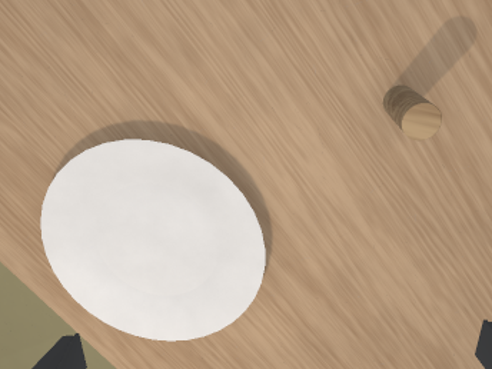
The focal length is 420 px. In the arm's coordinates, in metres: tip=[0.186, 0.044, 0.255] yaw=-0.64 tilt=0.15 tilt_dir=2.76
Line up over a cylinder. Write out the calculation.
Cylinder: at (412, 112)
Where the gripper would land: (293, 111)
Gap right in the image ≈ 0.083 m
Gap up in the image ≈ 0.016 m
Image right, in the arm's axes = (cos(yaw), sin(yaw)) = (cos(-0.64), sin(-0.64)) = (0.802, -0.597)
Image up, in the arm's axes = (-sin(yaw), cos(yaw)) = (0.597, 0.802)
Move = gap right × image right + gap up × image up = 0.083 × (0.802, -0.597) + 0.016 × (0.597, 0.802) = (0.076, -0.037) m
Goal = tip + move = (0.186, 0.044) + (0.076, -0.037) = (0.262, 0.007) m
Length of the move = √(0.076² + (-0.037)²) = 0.085 m
Already lined up (within 0.02 m)? 0.085 ≥ 0.02, so no
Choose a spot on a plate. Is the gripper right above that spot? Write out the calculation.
Plate: at (152, 239)
Where the gripper would land: (293, 111)
Gap right in the image ≈ -0.149 m
Gap up in the image ≈ -0.136 m
Image right, in the arm's axes = (cos(yaw), sin(yaw)) = (cos(-0.64), sin(-0.64)) = (0.802, -0.597)
Image up, in the arm's axes = (-sin(yaw), cos(yaw)) = (0.597, 0.802)
Move = gap right × image right + gap up × image up = -0.149 × (0.802, -0.597) + (-0.136) × (0.597, 0.802) = (-0.201, -0.020) m
Goal = tip + move = (0.186, 0.044) + (-0.201, -0.020) = (-0.015, 0.024) m
Length of the move = √((-0.201)² + (-0.020)²) = 0.202 m
Lined up (within 0.02 m)? 0.202 ≥ 0.02, so no
